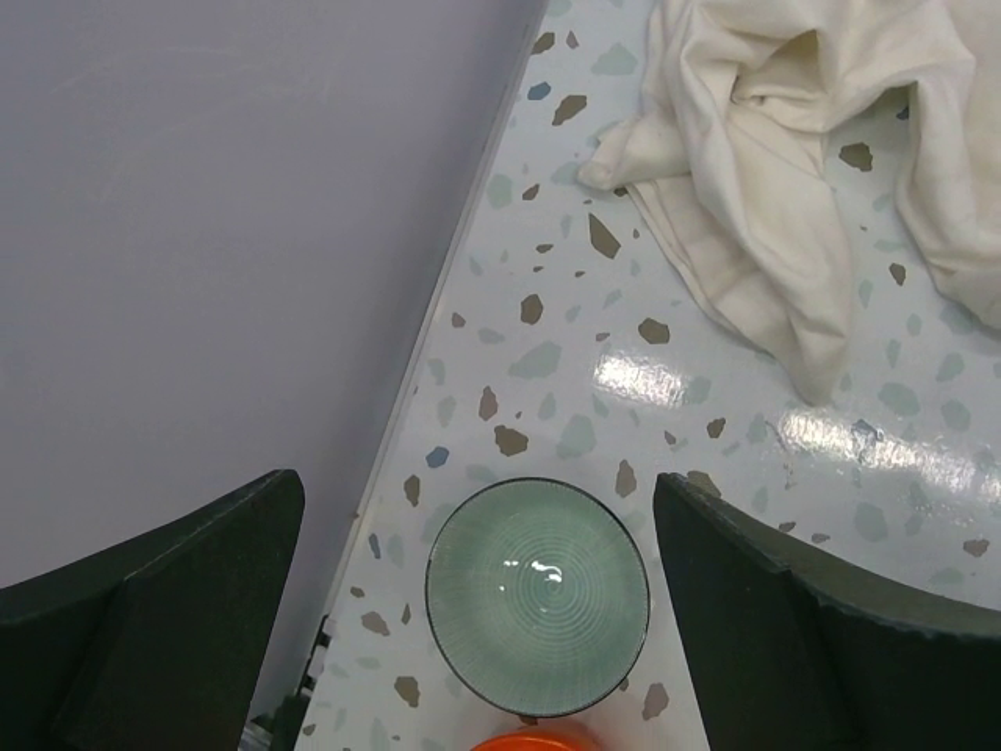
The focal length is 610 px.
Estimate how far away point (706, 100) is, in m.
0.296
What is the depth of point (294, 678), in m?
0.402
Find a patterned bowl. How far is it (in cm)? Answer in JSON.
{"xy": [537, 593], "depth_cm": 34.0}
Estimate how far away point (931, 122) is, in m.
0.284
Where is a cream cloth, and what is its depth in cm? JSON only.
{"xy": [748, 82], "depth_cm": 33.1}
